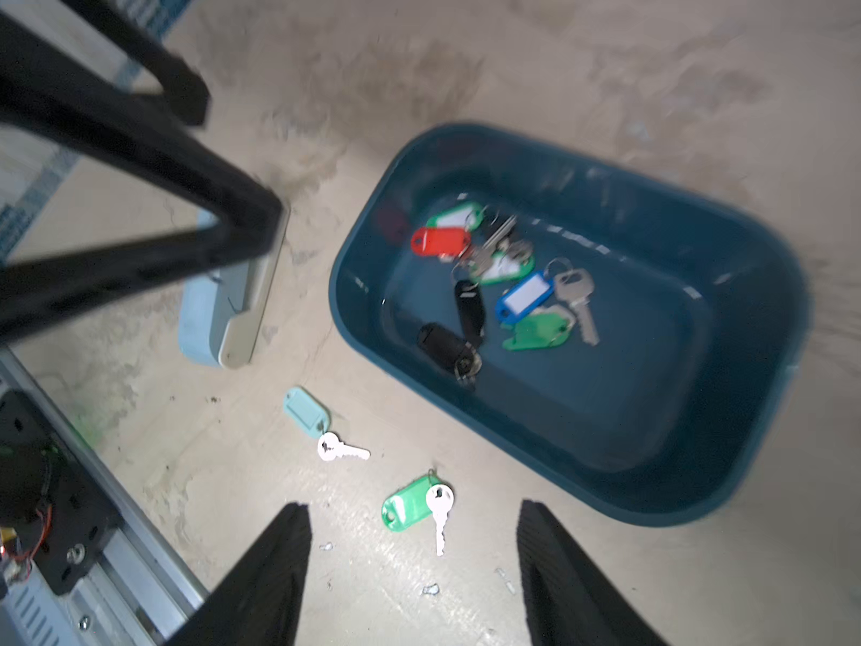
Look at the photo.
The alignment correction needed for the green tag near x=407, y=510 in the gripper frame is 0.6 centimetres left and 14.0 centimetres down.
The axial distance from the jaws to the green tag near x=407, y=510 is 11.2 centimetres.
